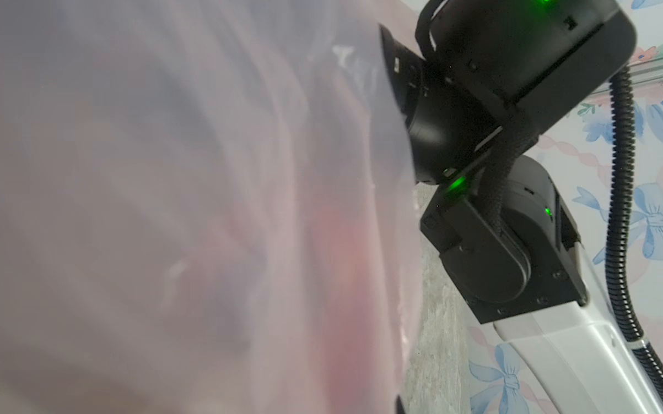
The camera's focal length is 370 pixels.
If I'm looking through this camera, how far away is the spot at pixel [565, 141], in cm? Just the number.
76
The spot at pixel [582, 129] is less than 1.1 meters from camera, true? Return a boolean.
true
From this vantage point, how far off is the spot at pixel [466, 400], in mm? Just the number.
713
